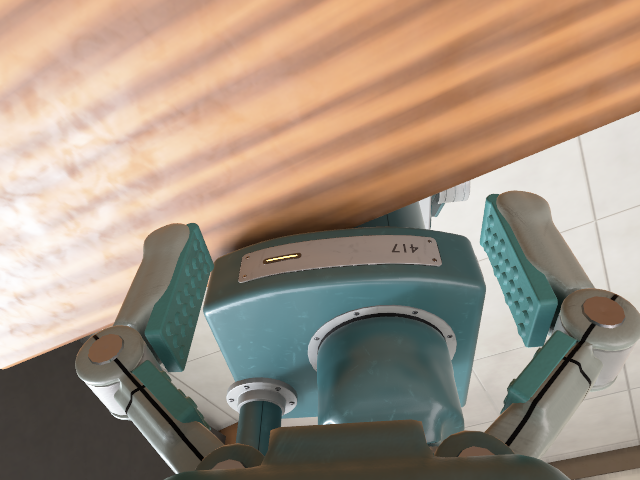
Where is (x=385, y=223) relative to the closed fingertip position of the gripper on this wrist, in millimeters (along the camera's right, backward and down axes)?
(78, -474, -18)

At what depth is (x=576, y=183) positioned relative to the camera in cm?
139.7

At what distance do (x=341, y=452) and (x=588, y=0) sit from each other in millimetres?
424

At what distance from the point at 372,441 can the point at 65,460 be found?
76.39 inches

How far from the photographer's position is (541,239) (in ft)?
0.319

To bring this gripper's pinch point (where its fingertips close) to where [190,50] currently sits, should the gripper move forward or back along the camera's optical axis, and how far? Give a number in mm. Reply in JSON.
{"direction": "forward", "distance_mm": 270}

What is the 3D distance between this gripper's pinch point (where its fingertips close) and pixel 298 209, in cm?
38.8

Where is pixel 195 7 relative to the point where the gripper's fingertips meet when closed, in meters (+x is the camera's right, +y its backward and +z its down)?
(-0.103, -0.247, -0.180)

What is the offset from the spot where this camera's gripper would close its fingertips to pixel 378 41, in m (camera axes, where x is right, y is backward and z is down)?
(0.043, -0.265, -0.161)

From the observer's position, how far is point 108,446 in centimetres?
178.9

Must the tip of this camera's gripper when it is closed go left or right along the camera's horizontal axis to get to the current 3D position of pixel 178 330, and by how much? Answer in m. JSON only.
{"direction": "left", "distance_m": 0.036}

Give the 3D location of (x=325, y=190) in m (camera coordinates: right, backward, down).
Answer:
(0.006, -0.488, -0.052)

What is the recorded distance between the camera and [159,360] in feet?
0.343

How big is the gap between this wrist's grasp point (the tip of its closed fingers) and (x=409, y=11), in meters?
0.313

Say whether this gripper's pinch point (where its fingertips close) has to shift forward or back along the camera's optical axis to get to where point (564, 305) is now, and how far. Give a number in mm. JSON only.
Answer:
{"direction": "back", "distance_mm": 35}

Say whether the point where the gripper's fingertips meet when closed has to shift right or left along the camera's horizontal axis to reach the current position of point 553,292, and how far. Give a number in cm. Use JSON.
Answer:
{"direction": "right", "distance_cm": 3.9}

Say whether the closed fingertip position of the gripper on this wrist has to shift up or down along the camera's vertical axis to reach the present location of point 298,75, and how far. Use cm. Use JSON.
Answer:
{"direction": "up", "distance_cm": 13.9}

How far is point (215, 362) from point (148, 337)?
206.3 centimetres

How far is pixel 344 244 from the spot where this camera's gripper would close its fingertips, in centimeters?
36.4

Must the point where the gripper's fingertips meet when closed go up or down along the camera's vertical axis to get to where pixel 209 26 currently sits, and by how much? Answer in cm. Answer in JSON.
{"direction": "up", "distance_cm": 16.9}
